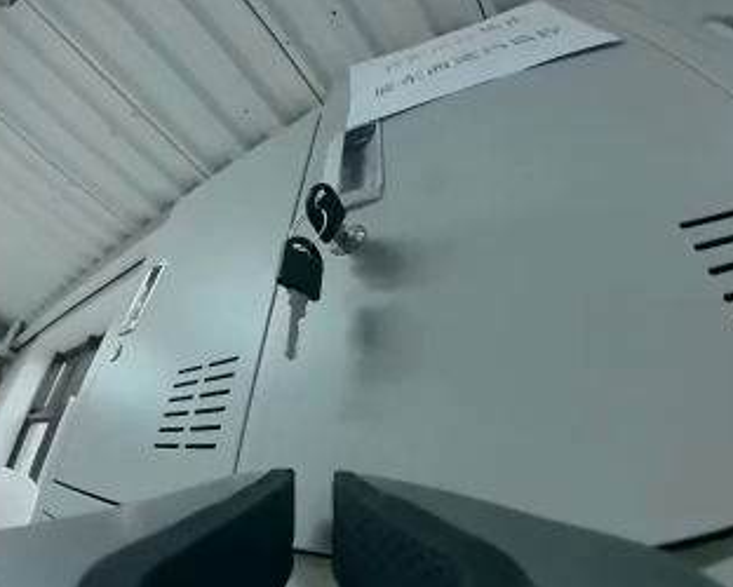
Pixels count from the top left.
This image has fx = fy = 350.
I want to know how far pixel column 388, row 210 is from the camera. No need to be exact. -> 7 inches
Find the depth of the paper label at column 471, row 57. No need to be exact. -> 11 inches
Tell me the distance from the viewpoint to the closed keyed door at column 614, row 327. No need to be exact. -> 4 inches
